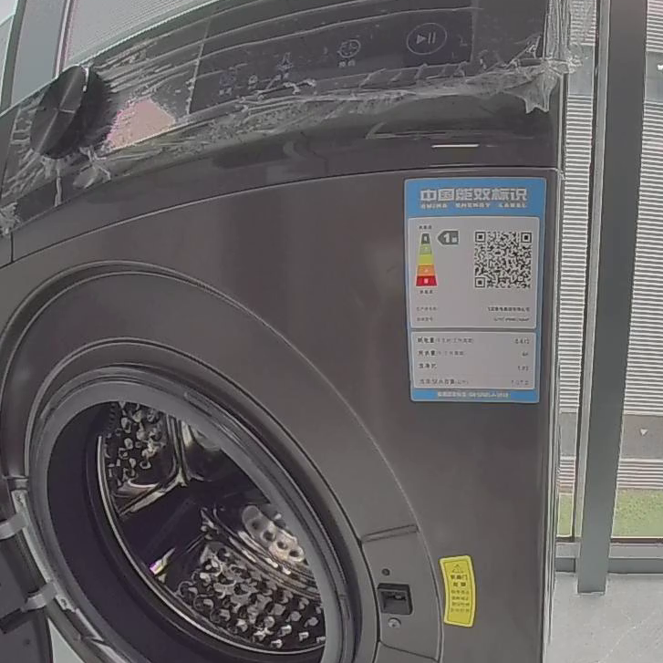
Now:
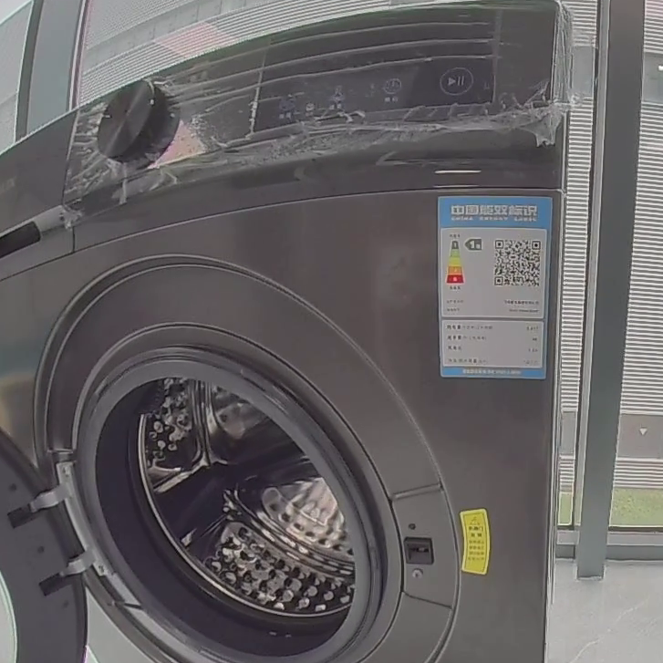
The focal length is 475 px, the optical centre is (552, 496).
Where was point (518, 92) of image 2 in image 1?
[502, 49]
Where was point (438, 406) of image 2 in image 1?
[410, 435]
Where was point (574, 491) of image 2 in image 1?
[575, 499]
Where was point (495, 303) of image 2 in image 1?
[476, 310]
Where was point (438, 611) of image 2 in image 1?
[419, 662]
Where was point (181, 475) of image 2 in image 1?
[155, 493]
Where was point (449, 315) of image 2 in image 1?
[419, 326]
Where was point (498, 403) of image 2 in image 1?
[481, 429]
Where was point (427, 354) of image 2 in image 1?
[395, 374]
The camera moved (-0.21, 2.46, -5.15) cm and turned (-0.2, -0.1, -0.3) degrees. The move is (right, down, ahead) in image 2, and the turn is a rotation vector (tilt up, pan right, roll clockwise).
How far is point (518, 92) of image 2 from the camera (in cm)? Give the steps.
Match in image 1: (502, 49)
Lens distortion: too large to triangulate
Depth by eye: about 21.2 cm
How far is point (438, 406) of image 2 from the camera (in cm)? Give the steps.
Match in image 1: (410, 435)
Lens distortion: small
With the camera's turn undone = (410, 435) rotated by (0.2, 0.1, 0.3) degrees = (411, 433)
Parallax in x = 411 - 438 = -27 px
Pixels from centre = 411 - 552 = -141 px
Depth = (focal length * move right - pixels from centre * move ahead) / parallax = (475 * (-0.21) - (-141) * (-5.15)) / (-27) = (-99.75 - 726.15) / (-27) = -825.9 / (-27) = 30.6 cm
